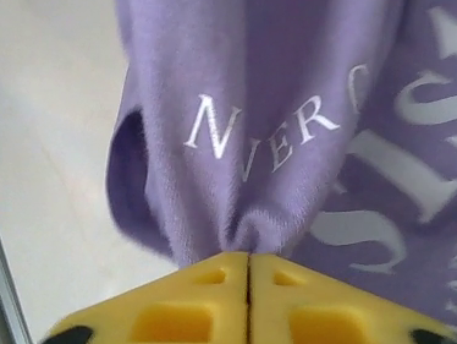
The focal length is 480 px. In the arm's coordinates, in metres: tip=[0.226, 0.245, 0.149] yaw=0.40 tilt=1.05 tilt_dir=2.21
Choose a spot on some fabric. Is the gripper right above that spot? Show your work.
Fabric: pixel (378, 5)
Spot straight below the gripper: (370, 334)
Error right in the picture ≈ 0.032 m
Error up in the picture ≈ 0.063 m
Picture right, in the arm's axes = (cos(yaw), sin(yaw)) = (cos(0.40), sin(0.40)) = (0.921, 0.389)
Picture up, in the arm's axes = (-sin(yaw), cos(yaw)) = (-0.389, 0.921)
Move = error right * picture right + error up * picture up = 0.032 * (0.921, 0.389) + 0.063 * (-0.389, 0.921) = (0.005, 0.070) m
Target = tip + move = (0.226, 0.245) + (0.005, 0.070) = (0.231, 0.315) m
Length of the move = sqrt(0.005^2 + 0.070^2) = 0.070 m
Lined up (within 0.02 m)? 0.070 >= 0.02, so no
